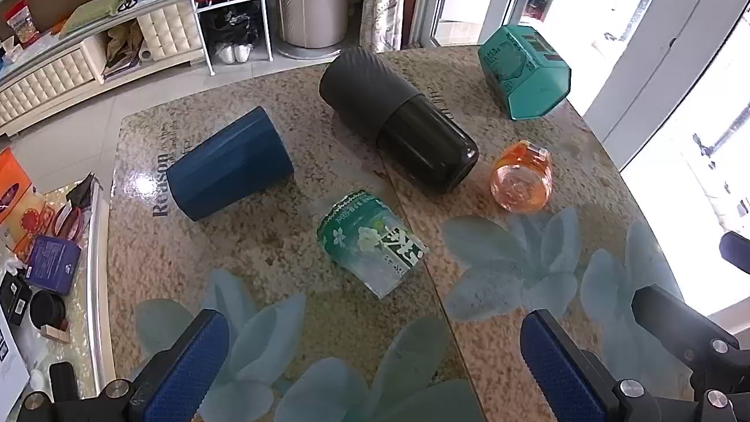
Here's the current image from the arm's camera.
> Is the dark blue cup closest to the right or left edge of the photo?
left
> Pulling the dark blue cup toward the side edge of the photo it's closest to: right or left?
left
